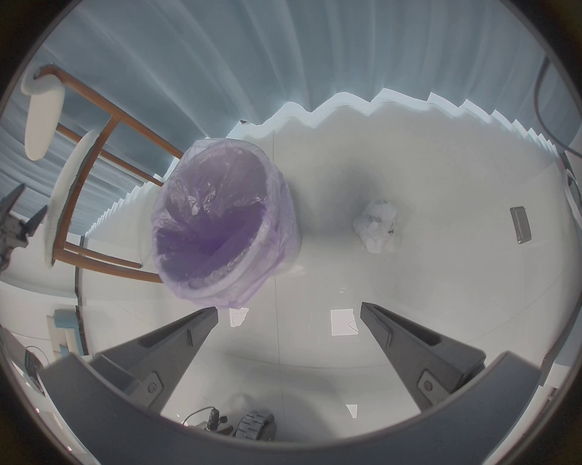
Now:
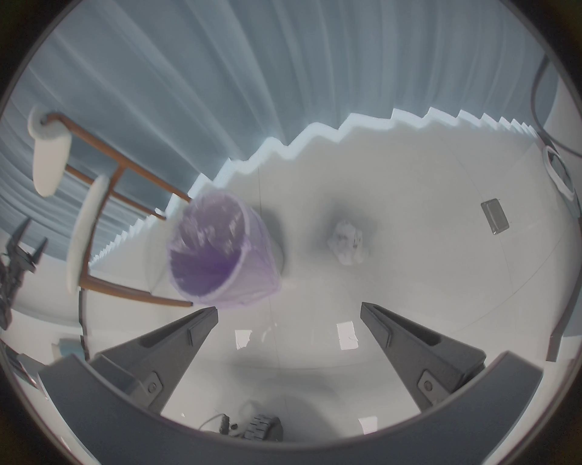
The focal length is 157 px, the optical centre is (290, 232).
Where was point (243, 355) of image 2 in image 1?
[239, 344]
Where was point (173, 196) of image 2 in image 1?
[174, 160]
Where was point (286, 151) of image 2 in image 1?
[308, 118]
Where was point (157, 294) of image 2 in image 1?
[147, 268]
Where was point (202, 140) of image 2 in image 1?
[212, 96]
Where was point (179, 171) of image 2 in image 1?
[182, 131]
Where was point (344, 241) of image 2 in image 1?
[376, 223]
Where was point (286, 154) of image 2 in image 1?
[308, 121]
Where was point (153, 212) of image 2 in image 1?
[151, 177]
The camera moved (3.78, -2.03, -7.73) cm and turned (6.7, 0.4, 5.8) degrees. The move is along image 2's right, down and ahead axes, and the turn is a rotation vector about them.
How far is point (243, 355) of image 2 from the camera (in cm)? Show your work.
In image 1: (239, 344)
Lens distortion: too large to triangulate
Depth by eye: about 40.6 cm
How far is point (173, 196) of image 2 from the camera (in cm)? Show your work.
In image 1: (174, 160)
Lens distortion: too large to triangulate
Depth by eye: about 79.1 cm
